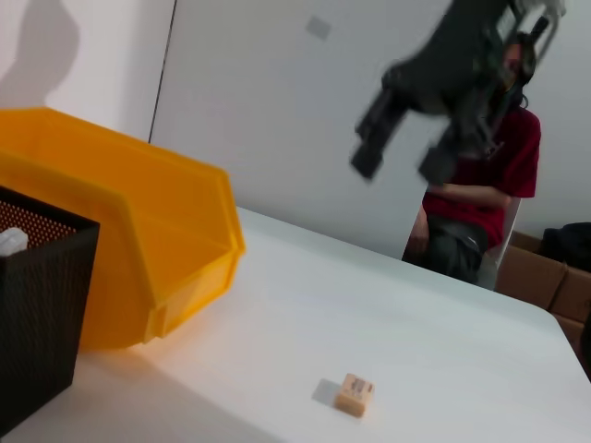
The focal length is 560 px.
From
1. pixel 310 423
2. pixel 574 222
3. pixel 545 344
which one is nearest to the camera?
pixel 310 423

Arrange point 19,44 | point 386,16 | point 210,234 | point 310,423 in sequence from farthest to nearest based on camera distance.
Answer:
point 386,16, point 19,44, point 210,234, point 310,423

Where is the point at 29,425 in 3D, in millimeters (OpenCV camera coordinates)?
(-141, 109, 307)

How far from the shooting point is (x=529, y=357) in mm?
574

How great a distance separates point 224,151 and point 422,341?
413 mm

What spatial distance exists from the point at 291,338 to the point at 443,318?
8.32 inches

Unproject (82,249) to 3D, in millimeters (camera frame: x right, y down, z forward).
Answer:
(-111, 14, 306)

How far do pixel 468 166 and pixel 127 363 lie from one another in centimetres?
201.2

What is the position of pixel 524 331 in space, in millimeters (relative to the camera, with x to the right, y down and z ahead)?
(265, 121, 638)

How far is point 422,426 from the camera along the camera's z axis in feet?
1.33

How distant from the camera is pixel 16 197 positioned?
12.93 inches

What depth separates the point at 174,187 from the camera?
470mm

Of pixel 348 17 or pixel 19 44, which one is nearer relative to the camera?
pixel 19 44

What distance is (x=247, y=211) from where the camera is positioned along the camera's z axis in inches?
30.98

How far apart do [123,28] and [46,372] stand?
0.49 m

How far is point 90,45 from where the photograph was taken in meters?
0.63

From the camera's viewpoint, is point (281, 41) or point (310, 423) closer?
point (310, 423)

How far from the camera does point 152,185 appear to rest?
18.72 inches

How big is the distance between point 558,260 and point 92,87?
2.47m

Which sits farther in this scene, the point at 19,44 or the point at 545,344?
the point at 545,344

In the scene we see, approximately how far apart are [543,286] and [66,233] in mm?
2546

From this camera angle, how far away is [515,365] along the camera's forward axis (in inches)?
21.60

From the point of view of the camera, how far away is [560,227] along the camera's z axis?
9.354ft
